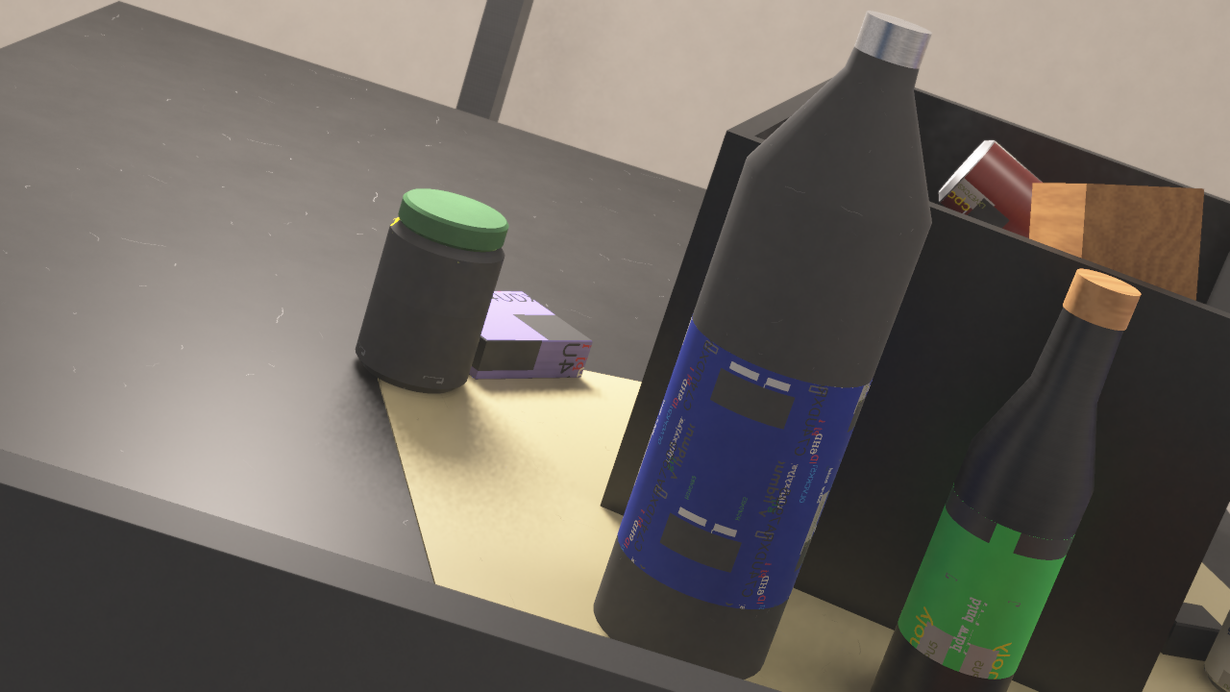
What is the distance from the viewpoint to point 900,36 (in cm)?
77.8

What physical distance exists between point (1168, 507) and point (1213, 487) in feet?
0.079

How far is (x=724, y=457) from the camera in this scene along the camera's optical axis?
813mm

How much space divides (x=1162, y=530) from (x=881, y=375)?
6.28 inches

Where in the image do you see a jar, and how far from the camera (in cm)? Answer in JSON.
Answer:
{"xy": [432, 291], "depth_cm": 104.4}

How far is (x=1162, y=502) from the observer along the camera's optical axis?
2.982 feet

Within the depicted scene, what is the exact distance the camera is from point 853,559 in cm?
96.3

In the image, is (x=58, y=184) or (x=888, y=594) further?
(x=58, y=184)

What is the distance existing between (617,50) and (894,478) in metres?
3.203

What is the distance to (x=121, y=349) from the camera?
100.1 centimetres

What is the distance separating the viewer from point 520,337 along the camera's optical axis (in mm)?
1133

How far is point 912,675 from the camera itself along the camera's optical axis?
858 mm

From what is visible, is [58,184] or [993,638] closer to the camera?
[993,638]

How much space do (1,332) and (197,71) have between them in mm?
688

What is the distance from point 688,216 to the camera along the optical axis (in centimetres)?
167.6

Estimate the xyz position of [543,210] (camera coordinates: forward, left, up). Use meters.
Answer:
(1.542, 0.061, 0.116)

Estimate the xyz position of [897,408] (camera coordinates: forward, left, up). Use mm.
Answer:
(938, -146, -33)

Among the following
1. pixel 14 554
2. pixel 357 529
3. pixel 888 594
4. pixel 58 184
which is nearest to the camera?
pixel 14 554
